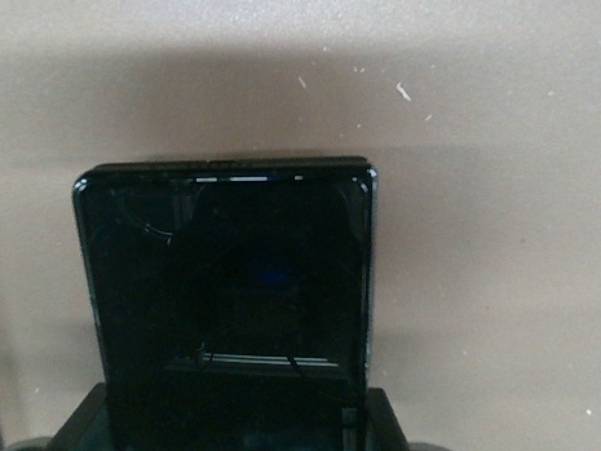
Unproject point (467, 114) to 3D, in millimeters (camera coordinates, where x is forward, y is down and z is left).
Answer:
(148, -32, -48)

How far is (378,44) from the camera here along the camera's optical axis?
14.1 centimetres

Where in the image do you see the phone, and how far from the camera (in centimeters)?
(234, 286), 12.2 centimeters

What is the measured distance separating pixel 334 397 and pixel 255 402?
0.82 inches

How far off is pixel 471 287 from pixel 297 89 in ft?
0.28

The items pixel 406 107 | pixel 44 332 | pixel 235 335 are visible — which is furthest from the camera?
pixel 44 332

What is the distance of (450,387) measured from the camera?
0.18m

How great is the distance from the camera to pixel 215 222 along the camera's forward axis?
0.12 metres

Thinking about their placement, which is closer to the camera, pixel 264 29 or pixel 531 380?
pixel 264 29

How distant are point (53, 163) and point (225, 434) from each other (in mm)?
96

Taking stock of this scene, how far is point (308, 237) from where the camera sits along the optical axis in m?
0.12

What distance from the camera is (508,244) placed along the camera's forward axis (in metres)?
0.16

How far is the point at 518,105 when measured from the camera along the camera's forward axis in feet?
0.48

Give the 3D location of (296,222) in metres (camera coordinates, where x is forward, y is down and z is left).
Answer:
(0.117, -0.001, 0.001)

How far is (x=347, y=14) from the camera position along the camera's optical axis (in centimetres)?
13.8

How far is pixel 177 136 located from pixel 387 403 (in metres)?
0.10

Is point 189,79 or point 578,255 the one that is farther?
point 578,255

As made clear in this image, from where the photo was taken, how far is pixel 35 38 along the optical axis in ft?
0.45
